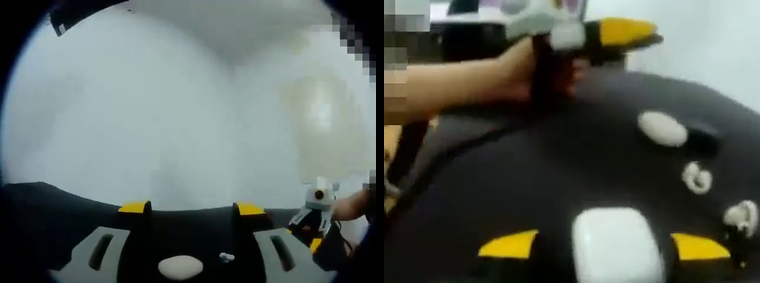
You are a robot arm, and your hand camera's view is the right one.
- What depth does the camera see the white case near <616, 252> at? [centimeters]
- 10.1 centimetres.
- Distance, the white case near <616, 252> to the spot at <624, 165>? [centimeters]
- 12.1 centimetres.
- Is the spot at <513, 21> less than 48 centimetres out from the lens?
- Yes.
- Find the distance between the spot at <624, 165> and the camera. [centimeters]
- 21.5 centimetres.
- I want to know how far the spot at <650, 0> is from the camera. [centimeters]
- 102.1 centimetres.
